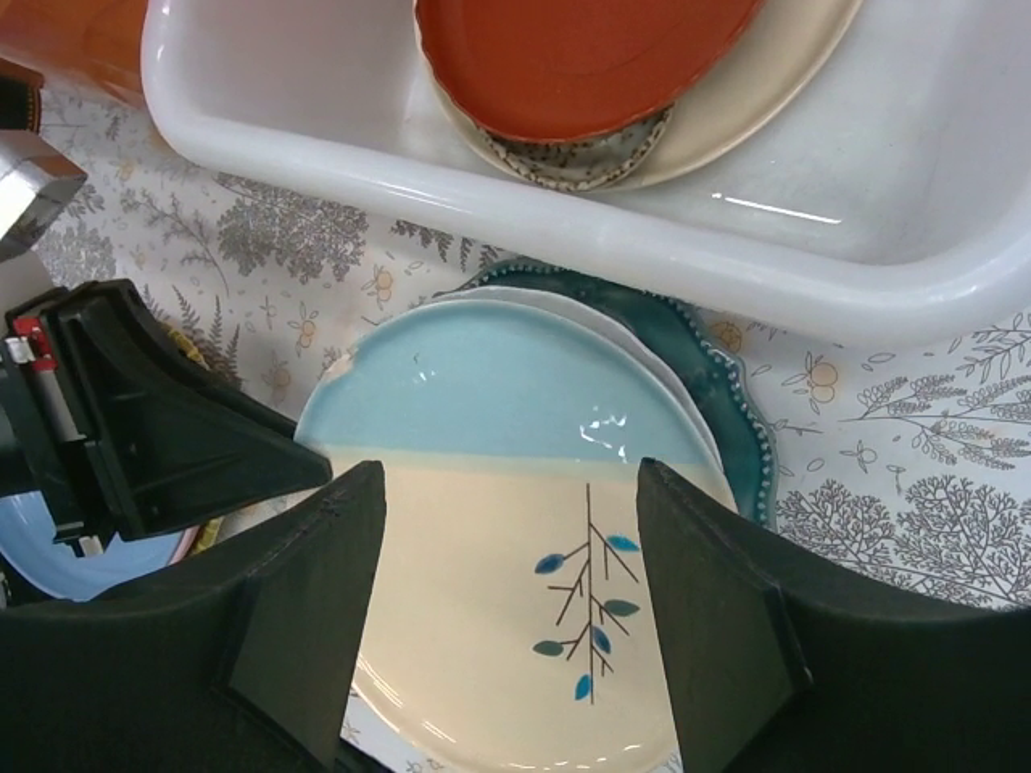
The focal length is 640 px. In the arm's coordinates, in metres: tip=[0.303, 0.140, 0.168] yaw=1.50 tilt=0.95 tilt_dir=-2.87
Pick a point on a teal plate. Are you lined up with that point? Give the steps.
Teal plate: at (664, 322)
Where the gripper would land if it went straight down: (623, 445)
Error right in the picture: about 0.008 m
Error up in the picture: about 0.050 m
Picture right, in the arm's axes = (cos(yaw), sin(yaw)) = (cos(1.50), sin(1.50)) = (0.071, 0.997)
Picture up, in the arm's axes = (-sin(yaw), cos(yaw)) = (-0.997, 0.071)
Move = error right * picture right + error up * picture up = 0.008 * (0.071, 0.997) + 0.050 * (-0.997, 0.071) = (-0.049, 0.012) m
New position = tip + move = (0.303, 0.140) + (-0.049, 0.012) = (0.254, 0.152) m
Length of the move = sqrt((-0.049)^2 + 0.012^2) = 0.050 m
Lined up (within 0.02 m)? 0.050 >= 0.02, so no
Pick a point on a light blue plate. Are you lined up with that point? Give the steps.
Light blue plate: at (49, 564)
Where the gripper would land if it went straight down: (623, 445)
Error right in the picture: about -0.394 m
Error up in the picture: about -0.095 m
Picture right, in the arm's axes = (cos(yaw), sin(yaw)) = (cos(1.50), sin(1.50)) = (0.071, 0.997)
Picture up, in the arm's axes = (-sin(yaw), cos(yaw)) = (-0.997, 0.071)
Move = error right * picture right + error up * picture up = -0.394 * (0.071, 0.997) + (-0.095) * (-0.997, 0.071) = (0.067, -0.400) m
New position = tip + move = (0.303, 0.140) + (0.067, -0.400) = (0.370, -0.260) m
Length of the move = sqrt(0.067^2 + (-0.400)^2) = 0.406 m
Lined up (within 0.02 m)? 0.406 >= 0.02, so no
